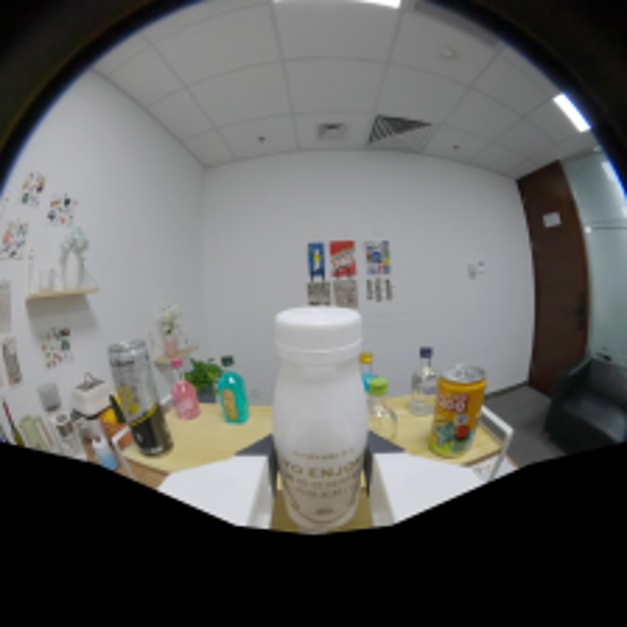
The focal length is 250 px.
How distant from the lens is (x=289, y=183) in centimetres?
194.7

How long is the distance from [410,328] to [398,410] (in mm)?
1835

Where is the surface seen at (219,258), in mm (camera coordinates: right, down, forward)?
(-831, -498, 2017)

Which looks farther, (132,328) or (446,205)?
(446,205)

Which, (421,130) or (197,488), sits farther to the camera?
(421,130)

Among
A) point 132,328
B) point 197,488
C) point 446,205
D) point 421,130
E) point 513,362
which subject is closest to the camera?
point 197,488

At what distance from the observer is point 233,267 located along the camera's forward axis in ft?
6.632

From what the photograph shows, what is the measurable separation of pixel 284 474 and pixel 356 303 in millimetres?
1966

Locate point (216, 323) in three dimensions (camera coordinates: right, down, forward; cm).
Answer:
(-86.3, 7.3, 206.8)

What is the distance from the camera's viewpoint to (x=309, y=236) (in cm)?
198.5

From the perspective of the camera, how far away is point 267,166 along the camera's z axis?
193.5cm

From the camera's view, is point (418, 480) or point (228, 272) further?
point (228, 272)

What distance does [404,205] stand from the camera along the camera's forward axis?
193.6 centimetres

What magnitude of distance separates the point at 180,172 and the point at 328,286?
159.1 cm

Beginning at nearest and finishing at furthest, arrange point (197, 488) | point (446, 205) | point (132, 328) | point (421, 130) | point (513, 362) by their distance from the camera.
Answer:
1. point (197, 488)
2. point (132, 328)
3. point (421, 130)
4. point (446, 205)
5. point (513, 362)

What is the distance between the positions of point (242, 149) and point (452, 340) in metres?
2.596

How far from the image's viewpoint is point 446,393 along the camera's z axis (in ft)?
0.672

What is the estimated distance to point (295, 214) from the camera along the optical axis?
1971 millimetres

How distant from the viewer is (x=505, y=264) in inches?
76.74

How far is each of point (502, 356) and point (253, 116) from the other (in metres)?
3.228

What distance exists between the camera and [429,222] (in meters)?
1.941

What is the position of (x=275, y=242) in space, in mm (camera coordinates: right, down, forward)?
(-322, -620, 1995)

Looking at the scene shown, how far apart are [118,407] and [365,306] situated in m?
1.850
